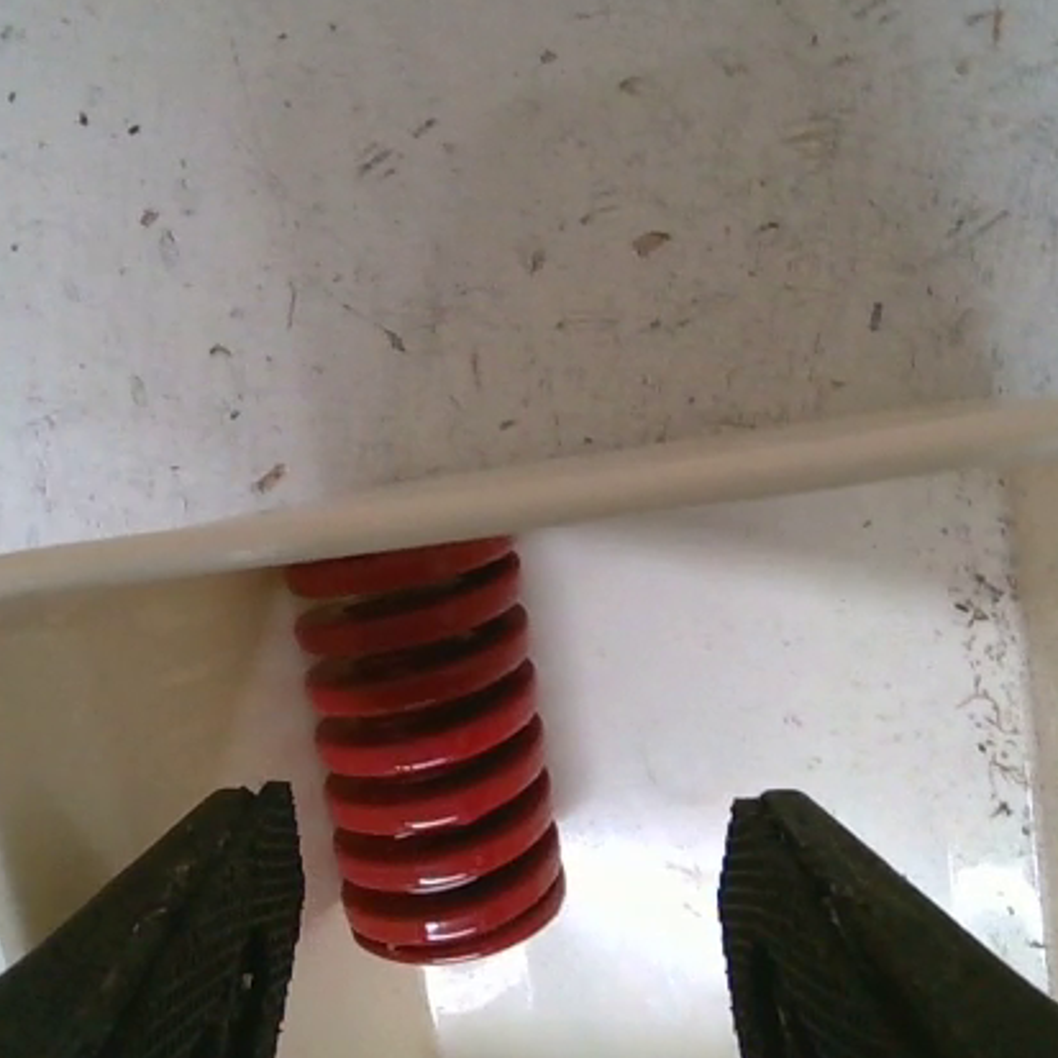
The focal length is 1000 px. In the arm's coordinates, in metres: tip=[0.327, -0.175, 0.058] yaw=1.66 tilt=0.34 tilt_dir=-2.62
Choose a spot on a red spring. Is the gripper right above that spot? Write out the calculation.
Red spring: at (429, 756)
Spot straight below the gripper: (574, 683)
Gap right in the image ~ -0.015 m
Gap up in the image ~ -0.001 m
Image right, in the arm's axes = (cos(yaw), sin(yaw)) = (cos(1.66), sin(1.66)) = (-0.089, 0.996)
Image up, in the arm's axes = (-sin(yaw), cos(yaw)) = (-0.996, -0.089)
Move = gap right * image right + gap up * image up = -0.015 * (-0.089, 0.996) + (-0.001) * (-0.996, -0.089) = (0.002, -0.015) m
New position = tip + move = (0.327, -0.175) + (0.002, -0.015) = (0.329, -0.190) m
Distance to move = sqrt(0.002**2 + (-0.015)**2) = 0.015 m
Lined up (within 0.02 m)? 0.015 < 0.02, so yes
